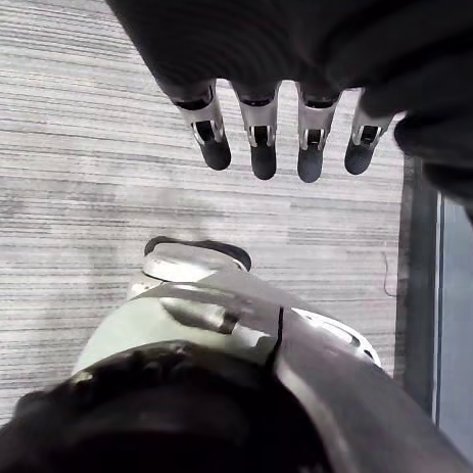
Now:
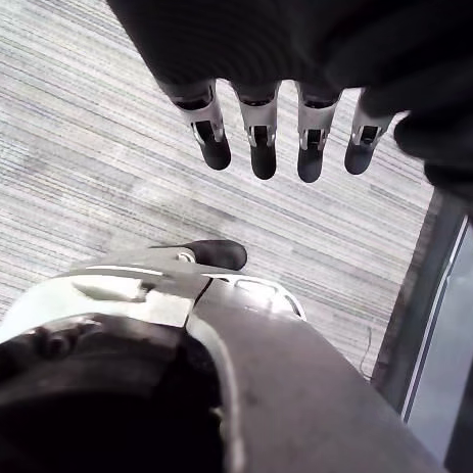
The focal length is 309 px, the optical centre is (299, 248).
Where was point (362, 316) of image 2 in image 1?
[372, 244]
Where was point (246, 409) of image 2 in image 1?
moved
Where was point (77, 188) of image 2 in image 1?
[62, 215]
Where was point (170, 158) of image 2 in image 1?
[141, 154]
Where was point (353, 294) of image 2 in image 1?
[360, 227]
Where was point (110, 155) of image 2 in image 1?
[81, 171]
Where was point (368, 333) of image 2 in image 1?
[383, 258]
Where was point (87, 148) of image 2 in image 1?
[54, 172]
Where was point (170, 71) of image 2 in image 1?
on the gripper
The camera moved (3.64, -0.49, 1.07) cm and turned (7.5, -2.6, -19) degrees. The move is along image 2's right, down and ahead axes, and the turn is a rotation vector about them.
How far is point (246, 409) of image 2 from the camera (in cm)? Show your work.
Same point in image 1: it moved, so can't triangulate
Depth by eye ≈ 7.9 cm
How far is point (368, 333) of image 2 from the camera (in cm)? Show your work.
Same point in image 1: (383, 258)
Lens distortion: small
Without the rotation = (383, 258) rotated by (-7.5, 2.6, 19) degrees = (385, 329)
Shift in x = 385 - 368 = 17 px
Pixels from centre = 385 - 299 = 86 px
Depth = (focal length * move right - pixels from centre * move ahead) / shift = (309 * 3.64 - 86 * 1.07) / 17 = (1124.76 - 92.02) / 17 = 1032.74 / 17 = 60.7 cm
